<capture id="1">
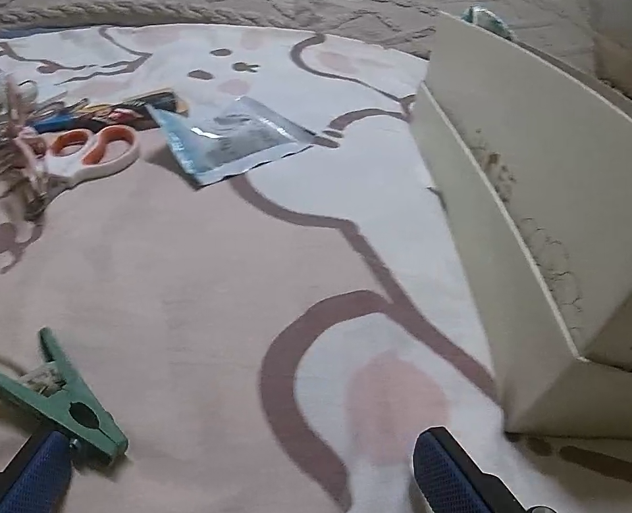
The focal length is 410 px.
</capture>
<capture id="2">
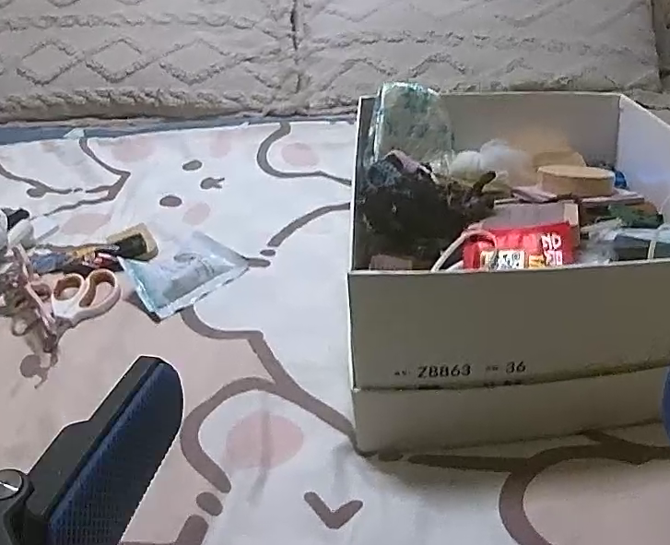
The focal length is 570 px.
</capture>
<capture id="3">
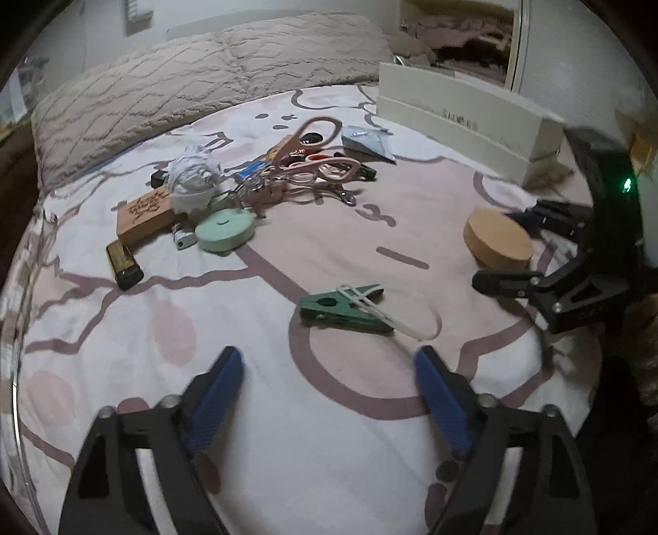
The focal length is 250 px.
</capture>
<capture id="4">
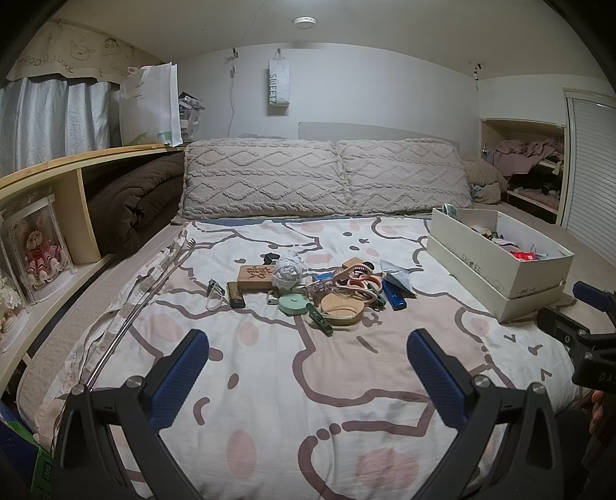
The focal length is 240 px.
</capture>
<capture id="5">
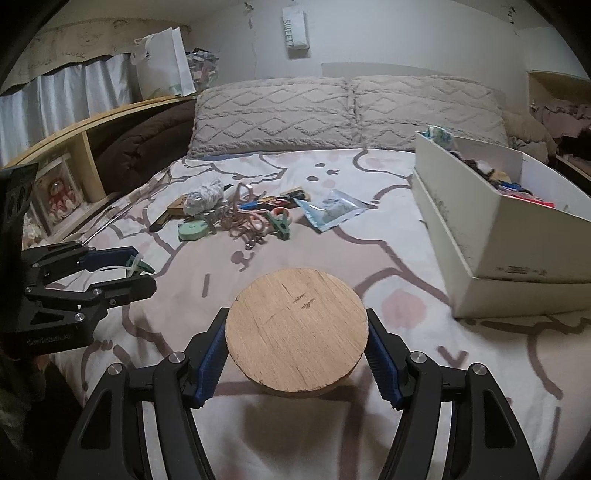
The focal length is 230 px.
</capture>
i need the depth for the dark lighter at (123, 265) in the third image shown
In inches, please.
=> It's roughly 6.2 inches from the lens.
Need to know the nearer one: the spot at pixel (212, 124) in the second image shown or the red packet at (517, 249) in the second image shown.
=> The red packet at (517, 249) in the second image shown, I think.
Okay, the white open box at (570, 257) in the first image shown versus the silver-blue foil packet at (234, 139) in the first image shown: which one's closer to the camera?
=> The white open box is in front.
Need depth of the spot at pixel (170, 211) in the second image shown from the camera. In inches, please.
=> That's 22.1 inches.
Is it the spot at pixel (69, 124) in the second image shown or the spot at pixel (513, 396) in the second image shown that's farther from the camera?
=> That's the spot at pixel (69, 124) in the second image shown.
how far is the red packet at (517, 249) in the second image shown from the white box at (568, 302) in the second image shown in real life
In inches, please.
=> The distance is about 3.0 inches.
